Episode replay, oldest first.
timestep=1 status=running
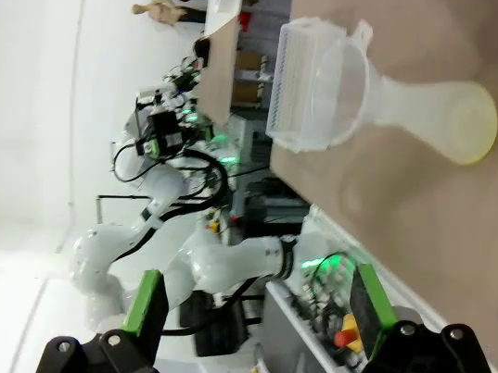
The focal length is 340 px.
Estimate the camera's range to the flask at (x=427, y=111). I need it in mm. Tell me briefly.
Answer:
Maybe 445 millimeters.
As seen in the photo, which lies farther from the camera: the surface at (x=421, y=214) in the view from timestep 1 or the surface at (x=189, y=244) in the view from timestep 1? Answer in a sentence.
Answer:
The surface at (x=189, y=244) in the view from timestep 1 is farther.
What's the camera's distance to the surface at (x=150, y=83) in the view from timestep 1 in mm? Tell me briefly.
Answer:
4209 millimeters.
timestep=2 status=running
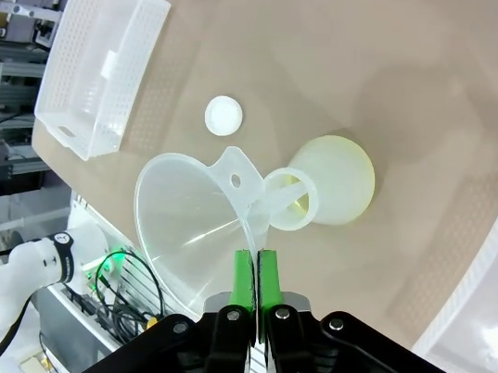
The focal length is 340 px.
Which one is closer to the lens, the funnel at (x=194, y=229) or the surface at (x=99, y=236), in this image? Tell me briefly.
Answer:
The funnel at (x=194, y=229), by the look of it.
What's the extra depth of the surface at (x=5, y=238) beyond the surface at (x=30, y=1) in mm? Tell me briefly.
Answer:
Looks like 394 millimeters.
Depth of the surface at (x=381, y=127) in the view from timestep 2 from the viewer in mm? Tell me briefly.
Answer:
Estimated at 364 millimeters.
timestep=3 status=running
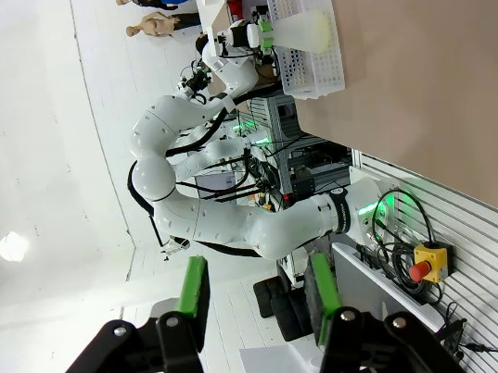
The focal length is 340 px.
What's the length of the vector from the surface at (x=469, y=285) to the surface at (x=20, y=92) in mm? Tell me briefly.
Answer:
Close to 4916 millimeters.
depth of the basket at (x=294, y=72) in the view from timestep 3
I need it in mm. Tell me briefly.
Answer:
Roughly 840 millimeters from the viewpoint.
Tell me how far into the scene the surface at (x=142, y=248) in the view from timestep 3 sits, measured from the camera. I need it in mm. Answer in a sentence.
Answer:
It's 4717 millimeters away.
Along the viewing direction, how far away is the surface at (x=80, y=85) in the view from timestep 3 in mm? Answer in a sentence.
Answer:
I'd estimate 3929 millimeters.
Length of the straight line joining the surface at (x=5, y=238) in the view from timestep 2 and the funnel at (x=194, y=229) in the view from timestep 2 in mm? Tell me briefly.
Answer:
Close to 3247 millimeters.
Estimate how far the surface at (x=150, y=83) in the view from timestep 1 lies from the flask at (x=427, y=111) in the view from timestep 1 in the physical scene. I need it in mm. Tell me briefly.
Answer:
Looks like 4271 millimeters.
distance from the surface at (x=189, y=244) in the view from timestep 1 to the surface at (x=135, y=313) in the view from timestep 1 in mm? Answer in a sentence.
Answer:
The distance is about 790 millimeters.
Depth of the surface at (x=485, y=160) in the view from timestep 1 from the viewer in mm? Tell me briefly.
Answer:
Roughly 346 millimeters.
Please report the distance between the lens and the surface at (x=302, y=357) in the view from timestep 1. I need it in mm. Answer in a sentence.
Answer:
The camera is 920 millimeters from the surface at (x=302, y=357) in the view from timestep 1.
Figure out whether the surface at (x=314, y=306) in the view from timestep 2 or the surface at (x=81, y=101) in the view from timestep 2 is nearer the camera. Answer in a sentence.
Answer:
It's the surface at (x=314, y=306) in the view from timestep 2.
